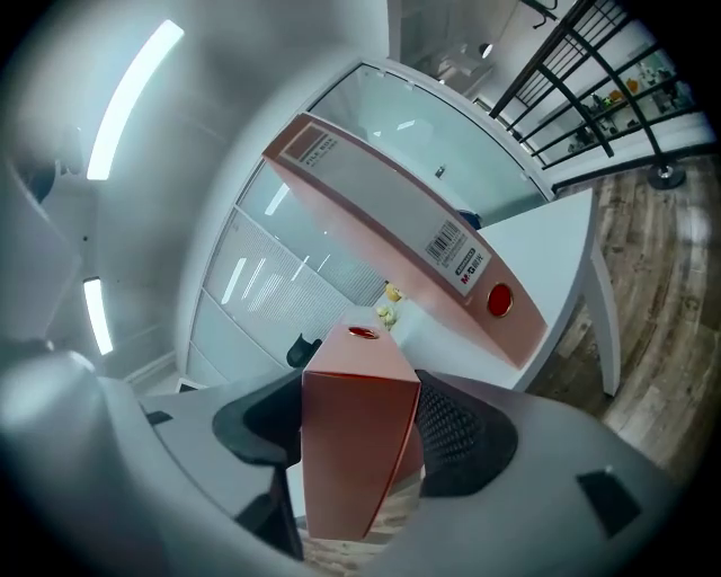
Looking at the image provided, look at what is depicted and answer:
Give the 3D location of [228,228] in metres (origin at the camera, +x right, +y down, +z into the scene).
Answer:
(-1.379, -0.639, 1.504)

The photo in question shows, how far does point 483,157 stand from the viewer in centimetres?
123.8

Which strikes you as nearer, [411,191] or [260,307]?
[411,191]

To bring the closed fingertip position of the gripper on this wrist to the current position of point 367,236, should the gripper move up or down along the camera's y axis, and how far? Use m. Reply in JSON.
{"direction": "up", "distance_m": 0.097}

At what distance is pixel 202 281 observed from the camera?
1676mm

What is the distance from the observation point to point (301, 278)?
4.905 ft

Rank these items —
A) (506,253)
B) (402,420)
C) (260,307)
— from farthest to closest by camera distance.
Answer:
(260,307)
(506,253)
(402,420)

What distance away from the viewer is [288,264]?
148.2 centimetres

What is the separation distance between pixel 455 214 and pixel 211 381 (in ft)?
11.890

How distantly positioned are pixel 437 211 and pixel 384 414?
0.137 m

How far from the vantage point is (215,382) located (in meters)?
2.096

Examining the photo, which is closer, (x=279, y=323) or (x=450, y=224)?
(x=450, y=224)

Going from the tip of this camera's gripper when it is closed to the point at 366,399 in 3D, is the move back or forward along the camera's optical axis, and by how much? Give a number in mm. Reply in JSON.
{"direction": "back", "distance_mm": 35}

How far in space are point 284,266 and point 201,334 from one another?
6.122ft

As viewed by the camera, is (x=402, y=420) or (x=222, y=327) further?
(x=222, y=327)

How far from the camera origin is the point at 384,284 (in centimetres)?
140.8

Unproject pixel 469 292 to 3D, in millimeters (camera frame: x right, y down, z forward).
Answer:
(89, 3, 121)

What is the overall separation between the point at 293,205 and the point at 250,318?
4.131 feet

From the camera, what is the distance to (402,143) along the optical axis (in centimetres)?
177.8

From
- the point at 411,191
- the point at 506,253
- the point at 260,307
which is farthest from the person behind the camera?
the point at 260,307

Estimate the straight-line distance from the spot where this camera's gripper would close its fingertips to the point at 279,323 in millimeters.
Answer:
1737

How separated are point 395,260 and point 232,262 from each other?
199.1cm

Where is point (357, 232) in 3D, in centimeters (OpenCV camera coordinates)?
(0.0, -5.2, 15.5)

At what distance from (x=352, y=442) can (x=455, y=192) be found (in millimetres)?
2683

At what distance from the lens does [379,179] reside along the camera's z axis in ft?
0.382

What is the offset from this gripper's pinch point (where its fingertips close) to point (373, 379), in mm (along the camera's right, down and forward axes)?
(14, -11, -35)

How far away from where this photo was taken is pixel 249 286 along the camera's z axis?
1595mm
